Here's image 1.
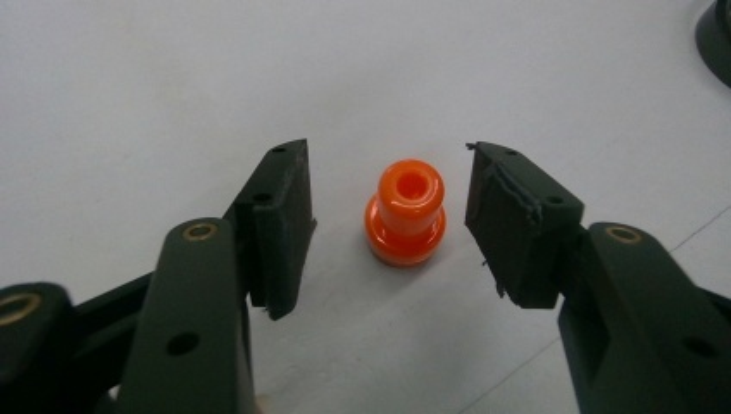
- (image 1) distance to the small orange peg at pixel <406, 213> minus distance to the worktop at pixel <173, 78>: -2.5 inches
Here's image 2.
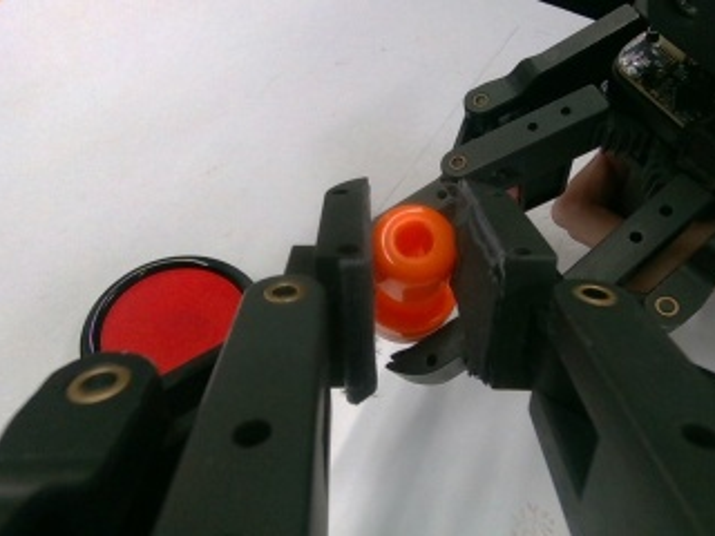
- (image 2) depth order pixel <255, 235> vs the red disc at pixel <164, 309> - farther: Pixel <255, 235>
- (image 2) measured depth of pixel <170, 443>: 2.6 inches
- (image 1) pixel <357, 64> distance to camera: 6.3 inches
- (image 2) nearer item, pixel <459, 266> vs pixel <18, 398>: Pixel <459, 266>
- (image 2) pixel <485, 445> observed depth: 7.3 inches
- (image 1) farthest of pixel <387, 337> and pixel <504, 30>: Pixel <504, 30>
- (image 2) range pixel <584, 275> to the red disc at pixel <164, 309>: 6.0 inches
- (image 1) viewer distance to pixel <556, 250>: 3.0 inches
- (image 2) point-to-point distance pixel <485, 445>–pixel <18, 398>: 6.9 inches
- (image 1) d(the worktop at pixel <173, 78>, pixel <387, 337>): 5.4 inches
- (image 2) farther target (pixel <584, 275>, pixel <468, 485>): Pixel <468, 485>
